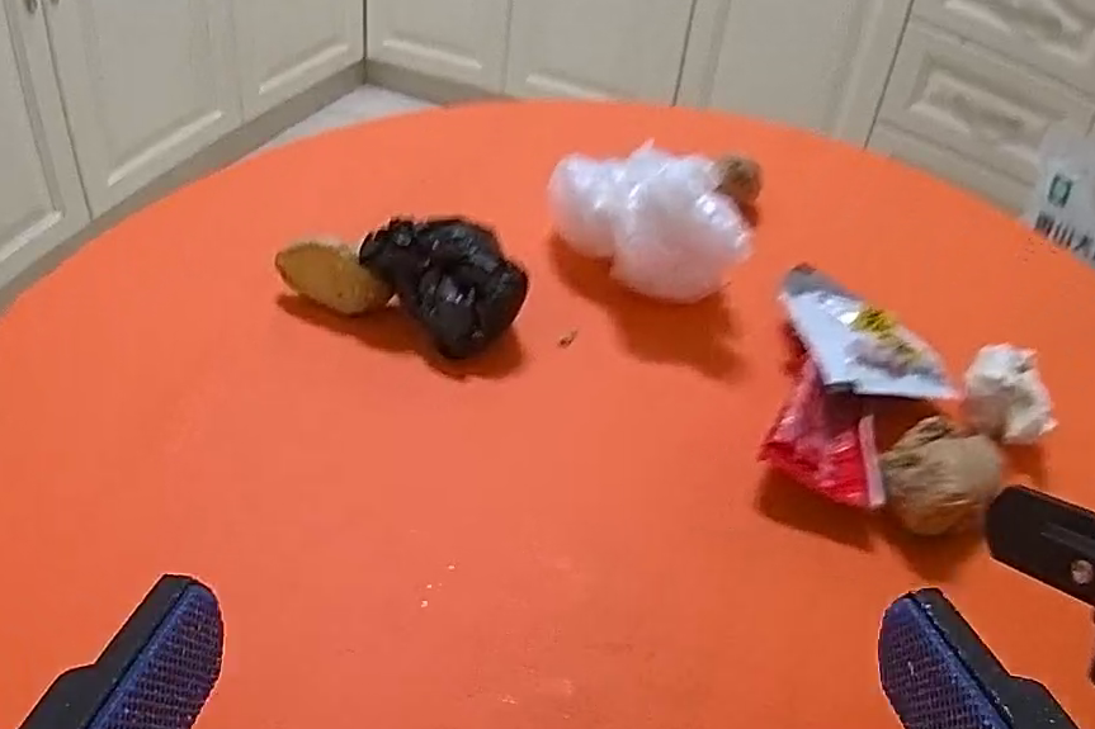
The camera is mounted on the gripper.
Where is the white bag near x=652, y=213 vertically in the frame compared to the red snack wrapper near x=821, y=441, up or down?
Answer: up
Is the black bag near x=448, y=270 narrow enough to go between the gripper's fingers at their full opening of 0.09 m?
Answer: Yes
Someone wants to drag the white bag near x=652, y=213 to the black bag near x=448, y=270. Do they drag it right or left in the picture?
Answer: left
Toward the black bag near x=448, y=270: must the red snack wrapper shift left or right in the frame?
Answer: left
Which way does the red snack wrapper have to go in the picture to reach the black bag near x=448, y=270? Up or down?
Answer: up
